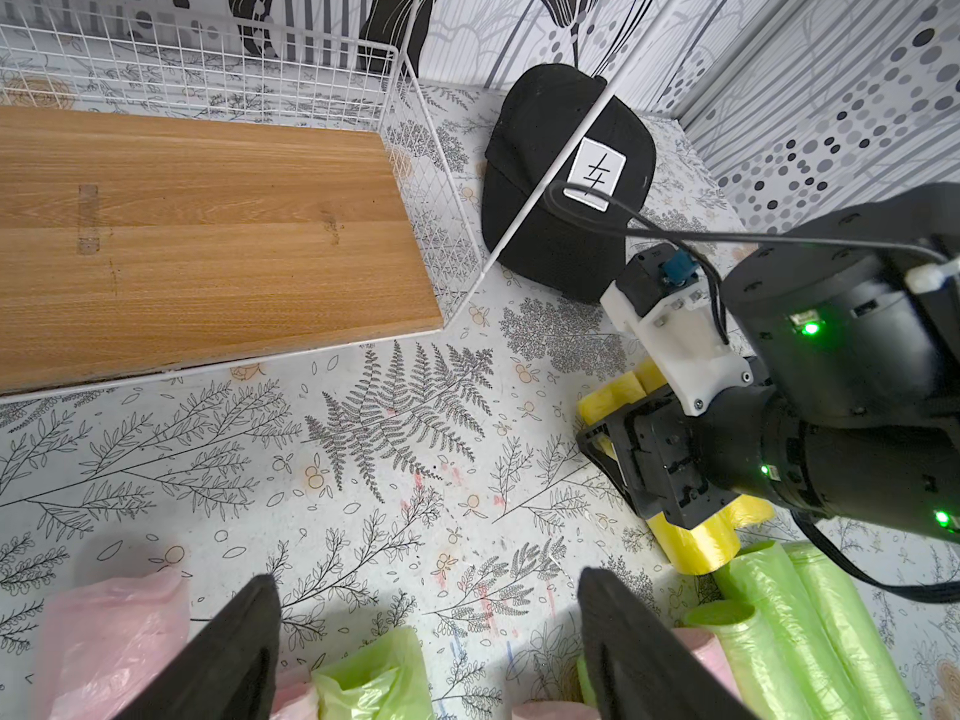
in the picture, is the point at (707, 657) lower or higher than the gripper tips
lower

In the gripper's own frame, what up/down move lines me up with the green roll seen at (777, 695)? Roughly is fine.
down by 0.20 meters

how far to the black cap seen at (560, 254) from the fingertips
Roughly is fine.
approx. 0.34 meters

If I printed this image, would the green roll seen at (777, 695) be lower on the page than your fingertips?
yes

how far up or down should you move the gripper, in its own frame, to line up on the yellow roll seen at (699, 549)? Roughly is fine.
down by 0.15 meters

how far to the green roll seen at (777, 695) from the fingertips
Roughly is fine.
approx. 0.30 meters

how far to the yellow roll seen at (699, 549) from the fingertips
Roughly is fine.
approx. 0.28 meters

